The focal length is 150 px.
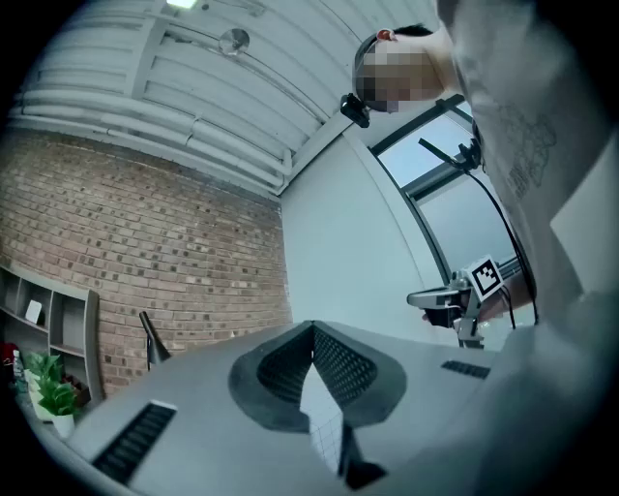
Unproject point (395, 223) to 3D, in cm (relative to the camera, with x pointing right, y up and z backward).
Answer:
(51.1, 14.9, -79.1)

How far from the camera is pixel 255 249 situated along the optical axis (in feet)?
4.17

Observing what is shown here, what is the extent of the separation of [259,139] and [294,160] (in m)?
0.45

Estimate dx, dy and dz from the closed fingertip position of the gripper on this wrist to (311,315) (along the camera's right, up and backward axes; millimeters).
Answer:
(13, -476, -982)

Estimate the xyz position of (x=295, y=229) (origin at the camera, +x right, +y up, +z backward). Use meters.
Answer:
(-0.140, 0.195, -1.465)

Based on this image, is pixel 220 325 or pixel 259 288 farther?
pixel 259 288

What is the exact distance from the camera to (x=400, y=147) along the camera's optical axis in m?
1.11

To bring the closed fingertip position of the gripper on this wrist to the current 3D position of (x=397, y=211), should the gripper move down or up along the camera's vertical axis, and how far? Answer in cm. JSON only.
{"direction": "up", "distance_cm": 26.9}

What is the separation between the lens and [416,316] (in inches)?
23.82

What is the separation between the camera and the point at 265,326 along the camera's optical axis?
40.56 inches

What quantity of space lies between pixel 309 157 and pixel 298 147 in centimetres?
23.9

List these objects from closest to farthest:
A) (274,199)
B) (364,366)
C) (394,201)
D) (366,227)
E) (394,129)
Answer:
1. (364,366)
2. (394,201)
3. (366,227)
4. (394,129)
5. (274,199)

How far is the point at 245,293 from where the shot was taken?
1040 millimetres

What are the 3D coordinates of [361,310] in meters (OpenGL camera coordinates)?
(0.319, -0.382, -0.828)

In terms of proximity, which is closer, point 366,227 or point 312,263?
point 366,227

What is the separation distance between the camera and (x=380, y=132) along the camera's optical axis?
1.15 m

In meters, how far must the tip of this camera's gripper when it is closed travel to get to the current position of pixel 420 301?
0.26

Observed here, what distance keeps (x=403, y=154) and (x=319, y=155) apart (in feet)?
2.86

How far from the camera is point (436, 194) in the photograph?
0.88 meters

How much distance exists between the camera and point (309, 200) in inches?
55.77

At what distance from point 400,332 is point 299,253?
3.280 feet

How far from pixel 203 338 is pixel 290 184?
1769 millimetres

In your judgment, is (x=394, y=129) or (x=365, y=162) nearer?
(x=365, y=162)

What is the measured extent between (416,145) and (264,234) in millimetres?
1688

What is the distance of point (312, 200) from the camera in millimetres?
1377

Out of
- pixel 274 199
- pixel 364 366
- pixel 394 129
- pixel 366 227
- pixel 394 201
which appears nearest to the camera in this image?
pixel 364 366

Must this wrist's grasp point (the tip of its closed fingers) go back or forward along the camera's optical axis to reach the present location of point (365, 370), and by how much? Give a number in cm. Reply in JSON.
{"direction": "back", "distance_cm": 5.2}
